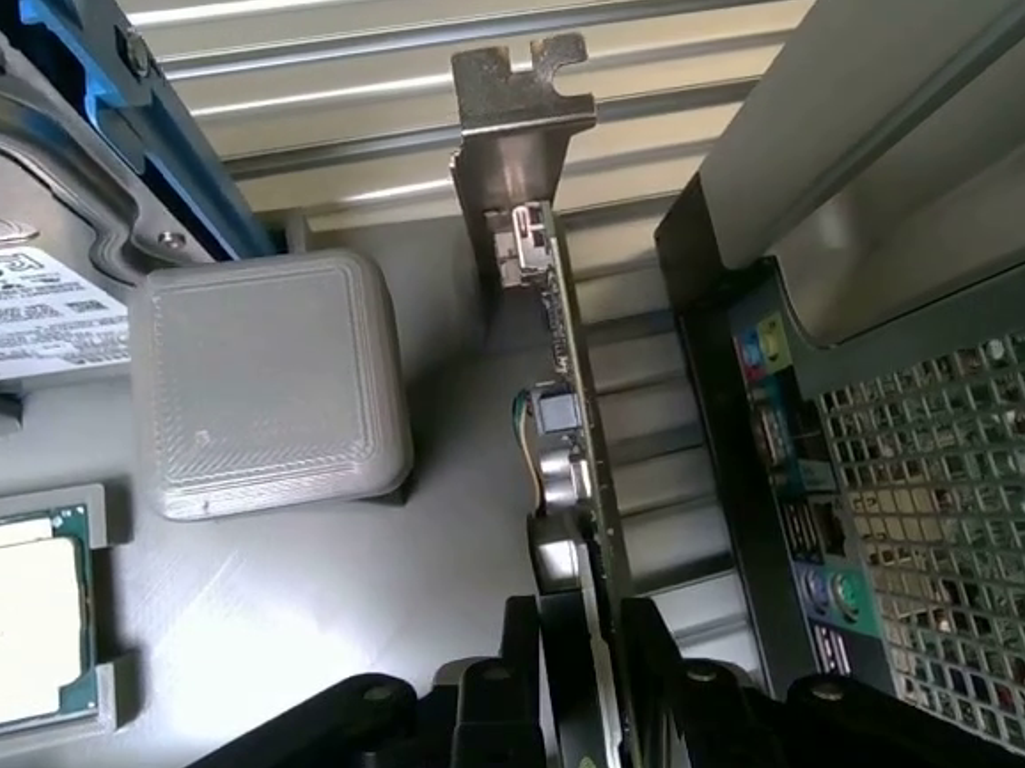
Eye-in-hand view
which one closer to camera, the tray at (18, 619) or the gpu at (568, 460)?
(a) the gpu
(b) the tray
a
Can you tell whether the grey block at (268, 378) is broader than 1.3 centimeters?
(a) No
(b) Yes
b
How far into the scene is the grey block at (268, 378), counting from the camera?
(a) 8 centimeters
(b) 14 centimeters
a
